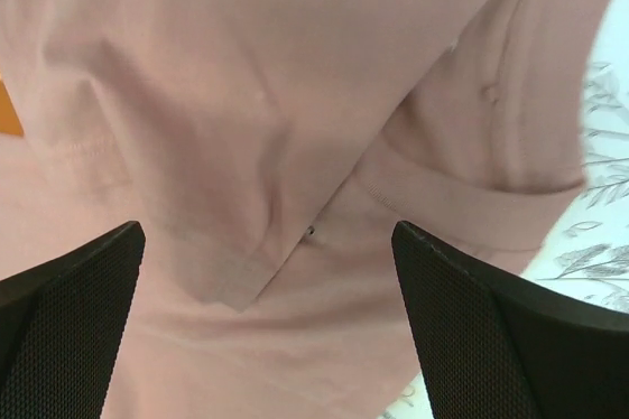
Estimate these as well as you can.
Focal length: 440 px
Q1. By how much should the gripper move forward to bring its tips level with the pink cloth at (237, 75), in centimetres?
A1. 7.2 cm

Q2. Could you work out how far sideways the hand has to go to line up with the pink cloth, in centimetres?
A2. Left 1.3 cm

